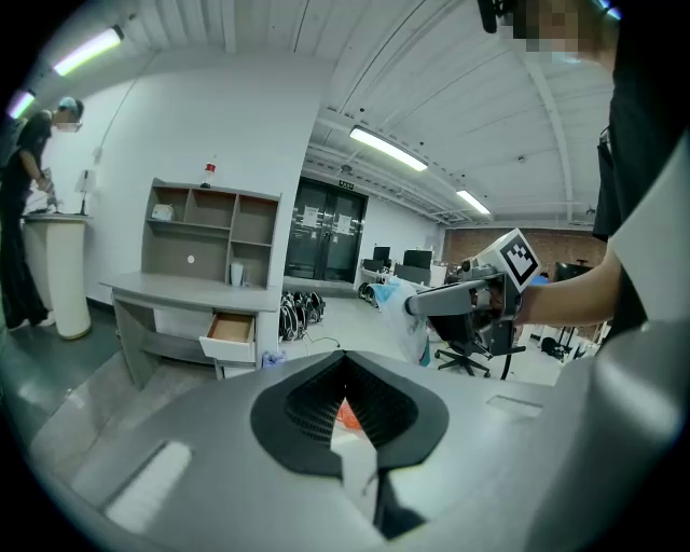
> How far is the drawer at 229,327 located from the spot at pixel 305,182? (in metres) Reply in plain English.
Around 3.79 m.
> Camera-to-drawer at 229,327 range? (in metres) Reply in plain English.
The depth is 0.67 m.
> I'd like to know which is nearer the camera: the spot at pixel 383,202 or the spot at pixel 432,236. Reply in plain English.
Looks like the spot at pixel 383,202.
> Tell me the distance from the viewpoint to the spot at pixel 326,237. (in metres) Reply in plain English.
Estimated at 3.94 m.
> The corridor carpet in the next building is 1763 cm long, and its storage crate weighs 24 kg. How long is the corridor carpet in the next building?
The corridor carpet is 1763 cm long.
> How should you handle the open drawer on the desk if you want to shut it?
Push its front gently inward
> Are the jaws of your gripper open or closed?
Nearly closed, tips together
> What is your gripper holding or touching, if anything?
Possibly something small and orange-red; it's unclear
